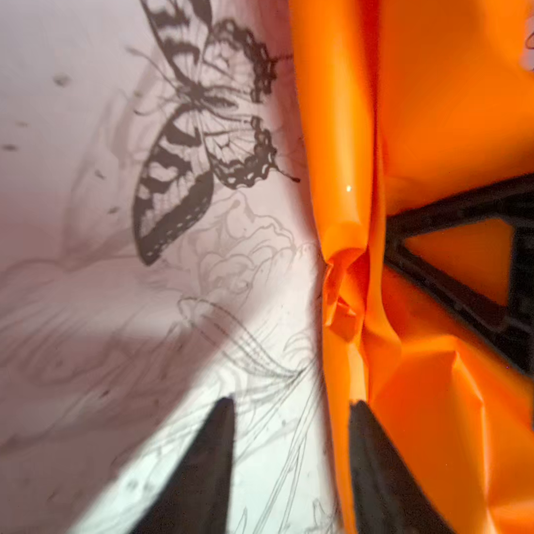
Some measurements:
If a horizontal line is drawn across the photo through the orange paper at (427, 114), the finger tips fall below it.
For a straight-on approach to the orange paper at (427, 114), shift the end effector 44 mm right and 71 mm up.
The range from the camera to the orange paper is 104 mm.
